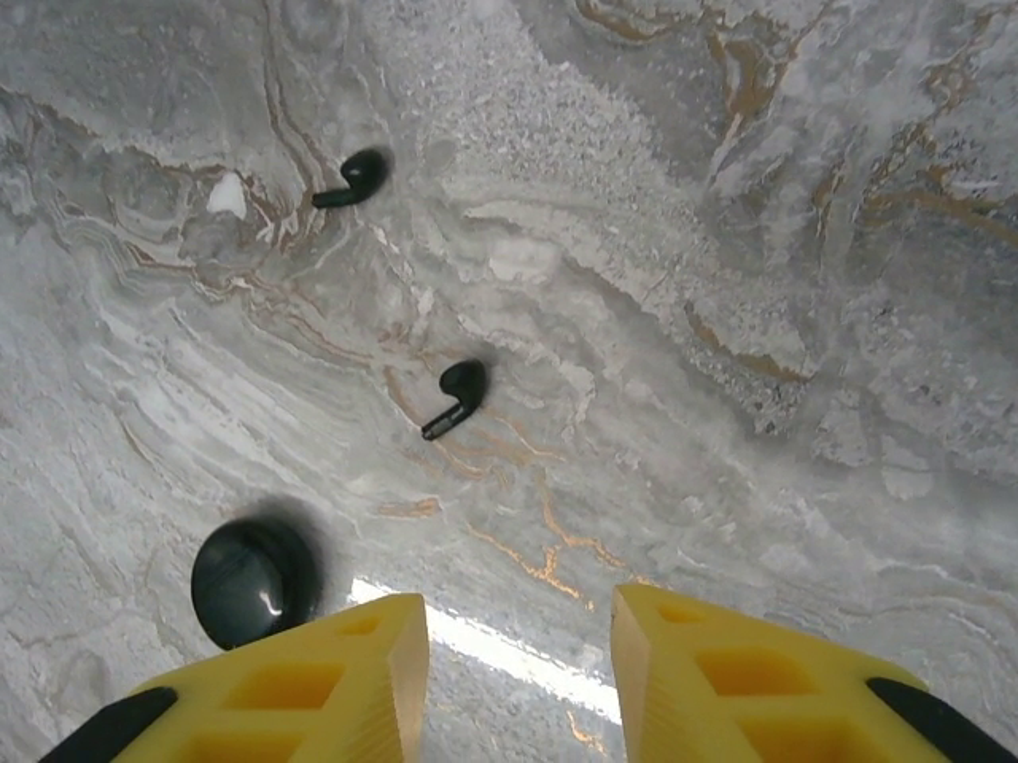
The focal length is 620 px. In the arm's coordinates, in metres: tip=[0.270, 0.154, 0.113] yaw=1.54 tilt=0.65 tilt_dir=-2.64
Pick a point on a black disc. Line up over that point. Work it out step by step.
Black disc: at (253, 580)
Spot straight below the gripper: (638, 532)
Error right in the image ≈ -0.131 m
Error up in the image ≈ -0.018 m
Image right, in the arm's axes = (cos(yaw), sin(yaw)) = (cos(1.54), sin(1.54)) = (0.031, 1.000)
Image up, in the arm's axes = (-sin(yaw), cos(yaw)) = (-1.000, 0.031)
Move = error right × image right + error up × image up = -0.131 × (0.031, 1.000) + (-0.018) × (-1.000, 0.031) = (0.014, -0.132) m
Target = tip + move = (0.270, 0.154) + (0.014, -0.132) = (0.284, 0.022) m
Length of the move = √(0.014² + (-0.132)²) = 0.133 m
Lined up already (within 0.02 m)? 0.133 ≥ 0.02, so no
